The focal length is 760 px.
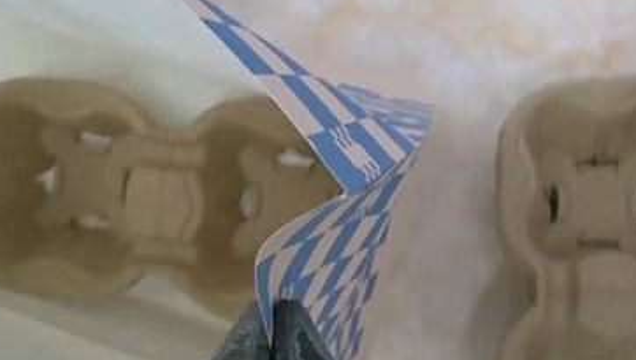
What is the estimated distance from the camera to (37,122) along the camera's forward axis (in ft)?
1.176

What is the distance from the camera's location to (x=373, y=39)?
0.498 metres

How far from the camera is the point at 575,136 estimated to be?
400 millimetres

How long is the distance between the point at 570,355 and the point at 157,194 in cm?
21.3

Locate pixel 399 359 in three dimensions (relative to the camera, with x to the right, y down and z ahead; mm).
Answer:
(46, 102, 430)

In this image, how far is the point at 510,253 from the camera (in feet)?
1.210

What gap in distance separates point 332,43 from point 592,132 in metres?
0.182

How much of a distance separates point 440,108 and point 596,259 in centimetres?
15.3

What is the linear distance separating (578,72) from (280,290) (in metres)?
0.371

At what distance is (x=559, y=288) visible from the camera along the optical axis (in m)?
0.356

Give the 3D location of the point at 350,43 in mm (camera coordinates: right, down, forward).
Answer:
(21, -89, 500)

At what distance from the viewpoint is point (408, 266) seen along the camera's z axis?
446mm

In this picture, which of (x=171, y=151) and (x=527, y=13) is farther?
(x=527, y=13)

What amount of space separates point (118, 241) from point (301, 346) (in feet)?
0.823

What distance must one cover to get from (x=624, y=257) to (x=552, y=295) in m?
0.038

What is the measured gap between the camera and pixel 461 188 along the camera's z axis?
45.5 centimetres

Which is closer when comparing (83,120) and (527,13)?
(83,120)

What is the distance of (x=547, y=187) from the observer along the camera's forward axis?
0.406 meters

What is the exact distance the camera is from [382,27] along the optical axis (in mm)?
500

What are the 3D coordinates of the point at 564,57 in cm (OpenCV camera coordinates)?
(15.0, -7.4, 47.0)
